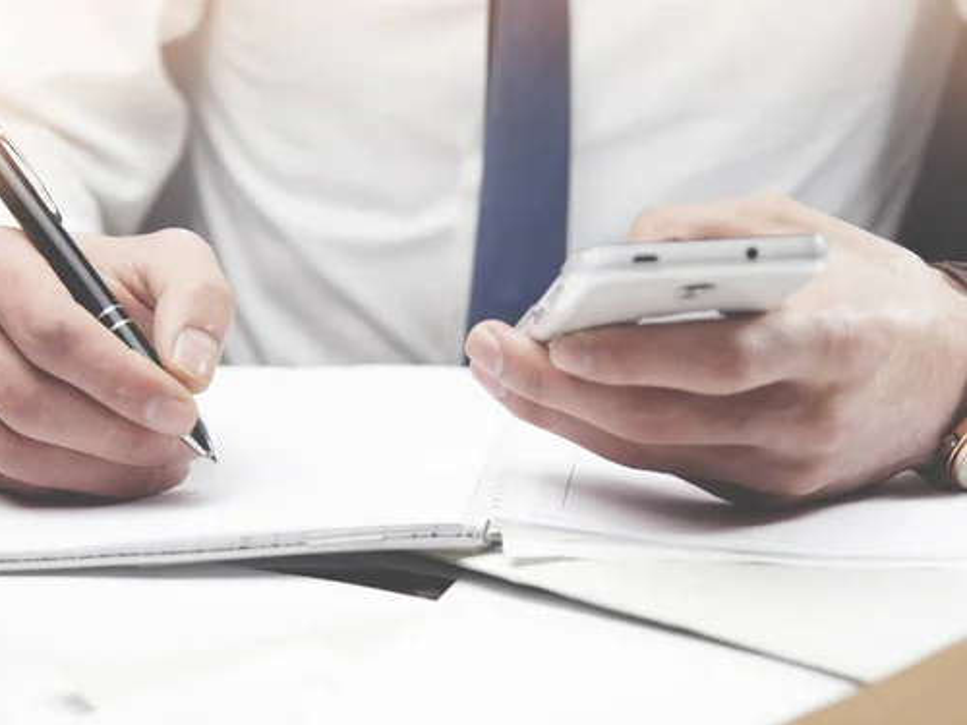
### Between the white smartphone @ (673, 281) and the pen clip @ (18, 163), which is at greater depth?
the pen clip

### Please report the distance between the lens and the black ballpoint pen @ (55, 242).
approximately 57.7 centimeters

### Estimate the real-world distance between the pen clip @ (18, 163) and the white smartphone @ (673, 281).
approximately 23.4 centimeters

